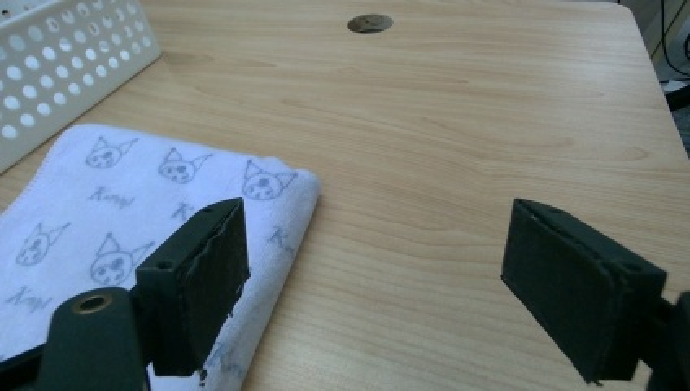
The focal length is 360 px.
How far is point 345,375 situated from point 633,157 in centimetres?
21.4

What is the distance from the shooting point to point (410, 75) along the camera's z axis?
30.1 cm

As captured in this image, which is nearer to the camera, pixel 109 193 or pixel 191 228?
pixel 191 228

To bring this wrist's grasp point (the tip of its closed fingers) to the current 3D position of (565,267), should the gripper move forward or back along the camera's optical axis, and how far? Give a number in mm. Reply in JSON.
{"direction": "back", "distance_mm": 39}

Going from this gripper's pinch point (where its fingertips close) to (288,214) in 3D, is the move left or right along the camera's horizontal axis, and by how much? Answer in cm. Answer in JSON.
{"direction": "left", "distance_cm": 3.7}

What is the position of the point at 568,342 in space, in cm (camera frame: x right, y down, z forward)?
(4.7, 3.1, 7.4)

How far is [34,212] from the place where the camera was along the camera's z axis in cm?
19.3

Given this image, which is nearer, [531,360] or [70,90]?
[531,360]

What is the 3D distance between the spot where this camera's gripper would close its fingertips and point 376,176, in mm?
114

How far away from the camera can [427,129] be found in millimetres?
251

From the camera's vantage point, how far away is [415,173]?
0.733ft

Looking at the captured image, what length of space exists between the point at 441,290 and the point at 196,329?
12.7 cm

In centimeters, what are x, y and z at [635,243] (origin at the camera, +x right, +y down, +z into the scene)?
(14.7, 2.4, 17.7)

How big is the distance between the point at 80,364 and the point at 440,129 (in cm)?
23.7

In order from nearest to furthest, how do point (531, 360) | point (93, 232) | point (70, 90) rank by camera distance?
point (531, 360) → point (93, 232) → point (70, 90)

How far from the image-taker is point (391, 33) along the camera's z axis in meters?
0.358

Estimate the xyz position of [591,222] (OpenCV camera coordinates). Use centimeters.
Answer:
(13.2, 1.5, 18.8)

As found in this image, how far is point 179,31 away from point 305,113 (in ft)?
0.807

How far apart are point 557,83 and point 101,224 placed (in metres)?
0.321

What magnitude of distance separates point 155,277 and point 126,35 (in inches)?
13.95

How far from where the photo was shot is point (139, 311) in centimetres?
6.5

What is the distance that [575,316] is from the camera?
0.071 metres

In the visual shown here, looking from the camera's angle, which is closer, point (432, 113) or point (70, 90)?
point (432, 113)

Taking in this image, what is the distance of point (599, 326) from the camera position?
0.214 feet

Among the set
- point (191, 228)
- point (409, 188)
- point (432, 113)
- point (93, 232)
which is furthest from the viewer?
point (432, 113)

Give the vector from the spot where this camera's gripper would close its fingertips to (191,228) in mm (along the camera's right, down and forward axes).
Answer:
(-44, 1, -32)

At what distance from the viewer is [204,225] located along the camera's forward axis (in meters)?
0.082
